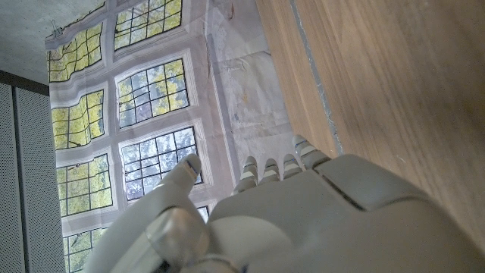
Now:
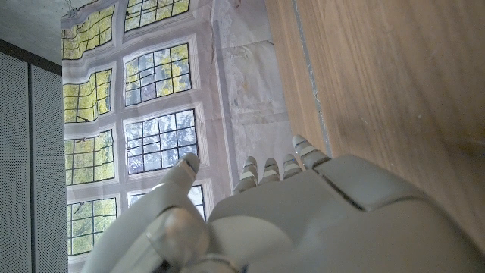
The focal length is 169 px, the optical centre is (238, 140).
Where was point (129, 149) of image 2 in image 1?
[126, 173]
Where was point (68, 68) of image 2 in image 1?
[56, 91]
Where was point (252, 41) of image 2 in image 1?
[249, 52]
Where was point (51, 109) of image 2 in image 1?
[39, 132]
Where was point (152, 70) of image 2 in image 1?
[146, 89]
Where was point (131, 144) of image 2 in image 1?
[128, 168]
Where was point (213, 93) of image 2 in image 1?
[212, 109]
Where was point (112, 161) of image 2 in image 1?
[109, 187]
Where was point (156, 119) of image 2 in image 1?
[154, 140]
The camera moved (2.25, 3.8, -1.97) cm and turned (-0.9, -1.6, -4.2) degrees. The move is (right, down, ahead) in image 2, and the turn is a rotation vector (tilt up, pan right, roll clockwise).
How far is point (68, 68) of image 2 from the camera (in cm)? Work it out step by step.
Match in image 1: (56, 91)
Lens distortion: small, but non-square pixels can throw off triangulation
Depth by eye ~ 75.7 cm
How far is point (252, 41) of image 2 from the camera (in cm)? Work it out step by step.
Match in image 1: (249, 52)
Lens distortion: small, but non-square pixels can throw off triangulation
Depth by eye ~ 58.8 cm
